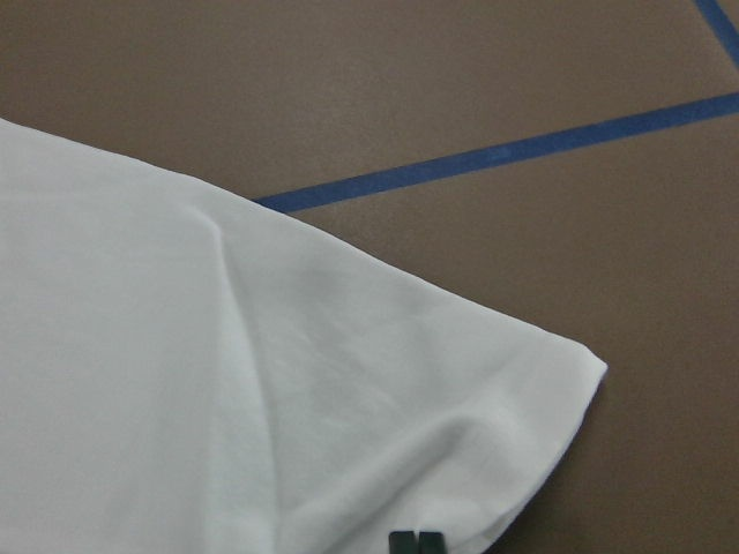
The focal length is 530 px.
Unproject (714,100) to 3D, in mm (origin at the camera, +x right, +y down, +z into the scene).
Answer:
(147, -75, 228)

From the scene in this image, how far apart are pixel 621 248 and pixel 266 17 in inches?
7.85

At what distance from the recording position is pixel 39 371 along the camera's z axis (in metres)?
0.201

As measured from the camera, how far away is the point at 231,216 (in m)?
0.221

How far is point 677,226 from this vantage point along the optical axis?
20.6 centimetres

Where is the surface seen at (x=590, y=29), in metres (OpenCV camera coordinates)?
(0.102, -0.115, 0.248)

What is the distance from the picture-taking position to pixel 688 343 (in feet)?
0.616

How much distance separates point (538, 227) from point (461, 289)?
0.133ft

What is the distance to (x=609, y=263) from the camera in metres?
0.202

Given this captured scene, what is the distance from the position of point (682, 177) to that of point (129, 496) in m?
0.239

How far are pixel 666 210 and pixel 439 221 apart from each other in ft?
0.291

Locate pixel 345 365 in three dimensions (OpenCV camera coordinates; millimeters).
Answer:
(-9, 33, 193)

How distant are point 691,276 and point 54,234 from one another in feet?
0.831

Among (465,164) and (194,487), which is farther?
(465,164)

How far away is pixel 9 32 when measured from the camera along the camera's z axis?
0.276m

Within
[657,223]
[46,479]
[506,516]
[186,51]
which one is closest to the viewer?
[506,516]

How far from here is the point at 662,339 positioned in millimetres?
189

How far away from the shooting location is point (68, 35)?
27.1 centimetres

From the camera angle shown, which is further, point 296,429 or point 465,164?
point 465,164

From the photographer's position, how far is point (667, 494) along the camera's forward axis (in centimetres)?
16.9

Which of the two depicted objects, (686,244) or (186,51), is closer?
(686,244)

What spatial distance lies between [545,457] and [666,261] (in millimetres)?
90

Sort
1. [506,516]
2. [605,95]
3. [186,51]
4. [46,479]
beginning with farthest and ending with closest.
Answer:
[186,51] > [605,95] > [46,479] > [506,516]
